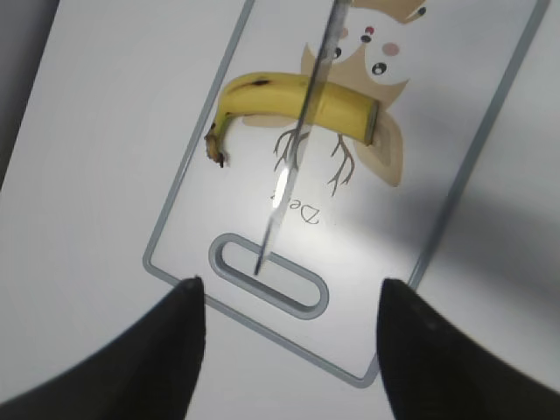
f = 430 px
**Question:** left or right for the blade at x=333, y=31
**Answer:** right

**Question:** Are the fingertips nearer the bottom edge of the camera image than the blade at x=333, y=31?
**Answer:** yes

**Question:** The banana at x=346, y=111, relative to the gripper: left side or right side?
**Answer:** right

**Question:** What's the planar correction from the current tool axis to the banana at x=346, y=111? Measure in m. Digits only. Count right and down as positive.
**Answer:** (0.044, -0.020)

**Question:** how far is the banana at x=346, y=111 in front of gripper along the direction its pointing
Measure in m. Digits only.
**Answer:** 0.216

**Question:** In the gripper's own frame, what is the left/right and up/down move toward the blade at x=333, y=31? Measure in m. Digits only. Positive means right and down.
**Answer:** (0.038, -0.076)

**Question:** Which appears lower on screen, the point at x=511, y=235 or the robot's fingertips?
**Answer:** the robot's fingertips

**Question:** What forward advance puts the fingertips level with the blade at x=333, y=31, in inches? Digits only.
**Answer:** 10.7

